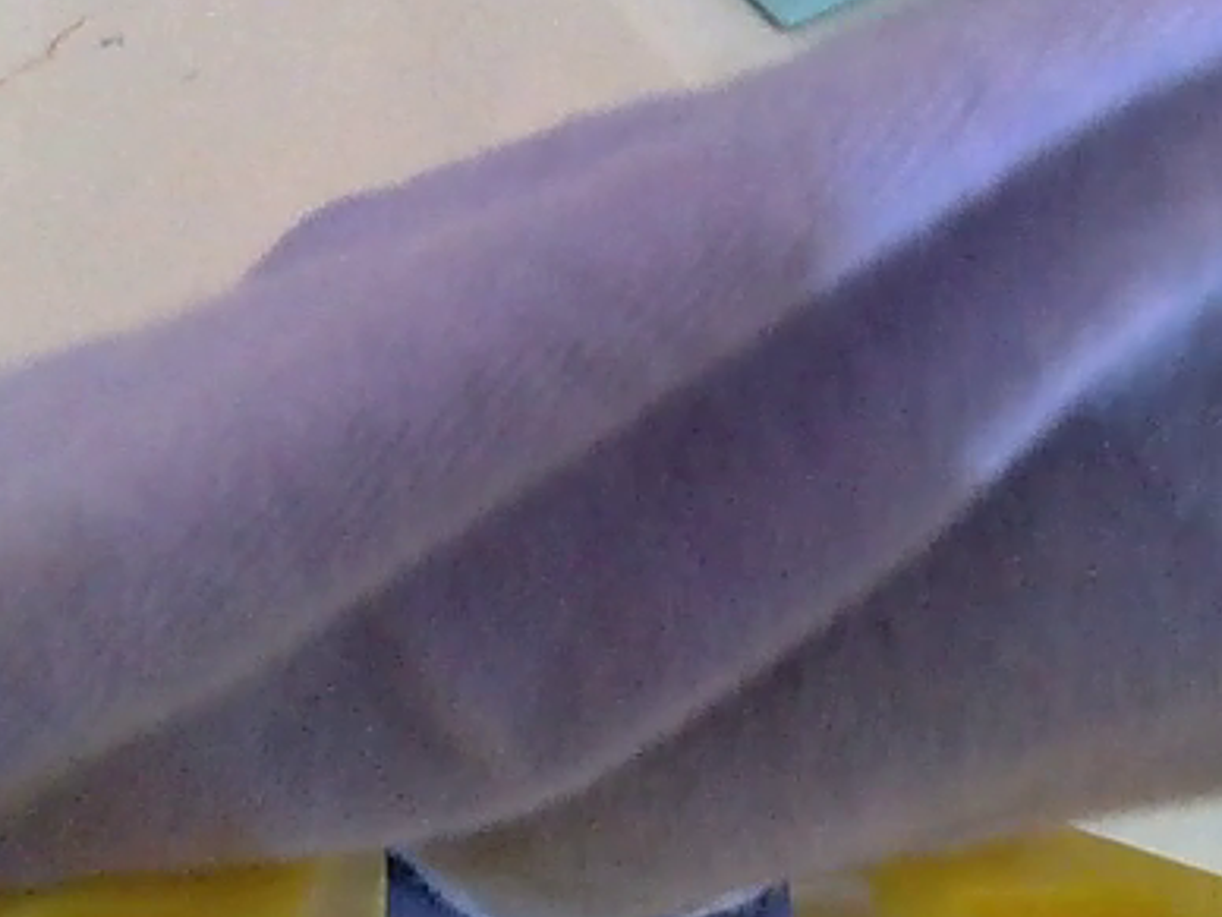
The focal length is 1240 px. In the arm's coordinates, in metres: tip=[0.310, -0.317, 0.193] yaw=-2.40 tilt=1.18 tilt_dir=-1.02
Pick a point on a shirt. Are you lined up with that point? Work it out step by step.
Shirt: pixel (599, 524)
Spot straight below the gripper: (589, 825)
Offset right in the picture ≈ -0.016 m
Offset up in the picture ≈ 0.000 m
Picture right, in the arm's axes = (cos(yaw), sin(yaw)) = (cos(-2.40), sin(-2.40)) = (-0.737, -0.675)
Picture up, in the arm's axes = (-sin(yaw), cos(yaw)) = (0.675, -0.737)
Move = offset right × picture right + offset up × picture up = -0.016 × (-0.737, -0.675) + 0.000 × (0.675, -0.737) = (0.012, 0.011) m
Goal = tip + move = (0.310, -0.317) + (0.012, 0.011) = (0.322, -0.306) m
Distance to move = √(0.012² + 0.011²) = 0.016 m
Lined up (within 0.02 m)? 0.016 < 0.02, so yes
